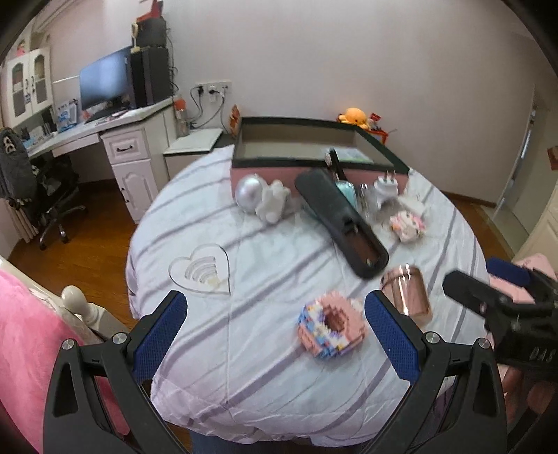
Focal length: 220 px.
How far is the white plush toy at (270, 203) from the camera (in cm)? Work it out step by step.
Physical span: about 5.2 cm
Endpoints: (264, 221), (280, 180)
Apparent span = sqrt((280 - 264)^2 + (221 - 180)^2) = 44 px
Depth = focal length * physical span / apparent span = 220 * 5.2 / 44 = 26.0 cm
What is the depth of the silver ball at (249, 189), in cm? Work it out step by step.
Physical span: about 4.8 cm
Endpoints: (244, 211), (253, 174)
Apparent span = sqrt((253 - 244)^2 + (211 - 174)^2) = 38 px
Depth = focal length * physical span / apparent span = 220 * 4.8 / 38 = 27.8 cm
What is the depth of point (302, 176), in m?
0.265
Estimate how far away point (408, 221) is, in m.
0.245
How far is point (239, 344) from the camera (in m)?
0.156
